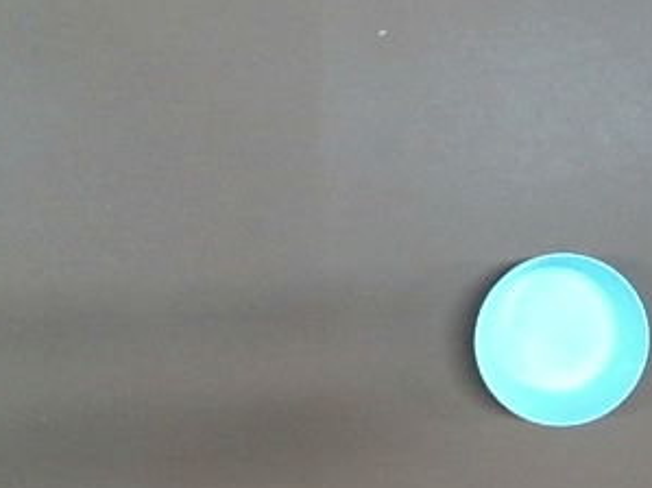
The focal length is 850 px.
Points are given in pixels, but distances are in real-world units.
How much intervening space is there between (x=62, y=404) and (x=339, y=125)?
29.1 cm

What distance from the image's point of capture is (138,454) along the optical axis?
64.4cm

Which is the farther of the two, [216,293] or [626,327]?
[216,293]

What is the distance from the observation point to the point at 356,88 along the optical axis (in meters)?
0.608

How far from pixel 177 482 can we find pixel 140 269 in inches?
6.37

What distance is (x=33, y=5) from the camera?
634 millimetres

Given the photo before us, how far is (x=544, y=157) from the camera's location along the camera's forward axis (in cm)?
59.3

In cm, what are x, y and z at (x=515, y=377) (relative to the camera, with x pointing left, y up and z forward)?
(-13.6, -9.6, 59.2)

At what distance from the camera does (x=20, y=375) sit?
2.138 feet

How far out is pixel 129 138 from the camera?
2.070 ft

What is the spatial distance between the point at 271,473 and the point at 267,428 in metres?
0.035

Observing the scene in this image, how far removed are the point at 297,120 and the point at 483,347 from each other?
0.208 meters

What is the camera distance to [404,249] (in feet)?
2.001

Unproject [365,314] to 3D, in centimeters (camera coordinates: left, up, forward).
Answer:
(-3.0, -5.2, 61.6)

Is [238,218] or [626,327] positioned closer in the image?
[626,327]

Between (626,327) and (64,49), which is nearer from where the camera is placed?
(626,327)

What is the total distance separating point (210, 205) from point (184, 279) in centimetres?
5.8

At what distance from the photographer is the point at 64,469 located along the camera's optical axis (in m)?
0.652

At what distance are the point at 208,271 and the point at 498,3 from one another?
0.283 metres

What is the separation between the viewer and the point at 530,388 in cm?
59.1

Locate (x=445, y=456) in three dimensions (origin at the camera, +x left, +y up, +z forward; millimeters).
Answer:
(-89, -158, 615)
